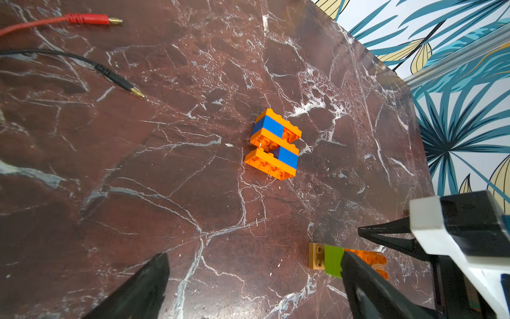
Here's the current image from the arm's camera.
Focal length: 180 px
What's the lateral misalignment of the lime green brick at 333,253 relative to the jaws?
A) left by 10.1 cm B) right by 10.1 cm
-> B) right by 10.1 cm
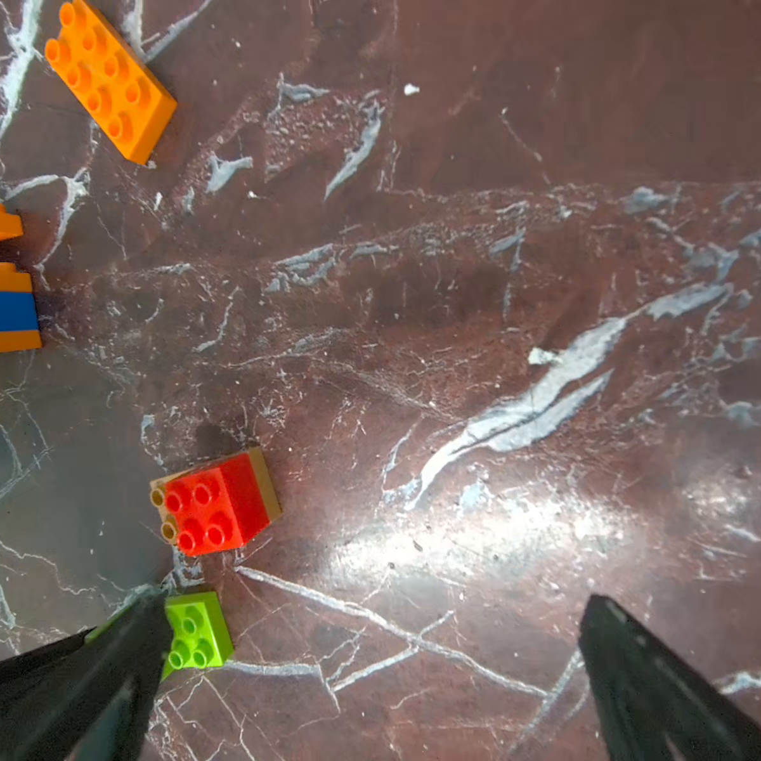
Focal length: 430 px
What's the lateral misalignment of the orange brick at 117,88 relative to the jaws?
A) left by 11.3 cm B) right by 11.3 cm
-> A) left by 11.3 cm
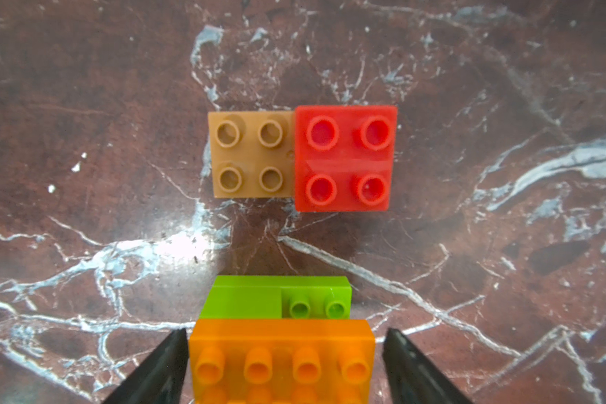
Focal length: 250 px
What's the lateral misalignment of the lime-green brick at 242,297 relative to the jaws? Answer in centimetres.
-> Left by 1.8 cm
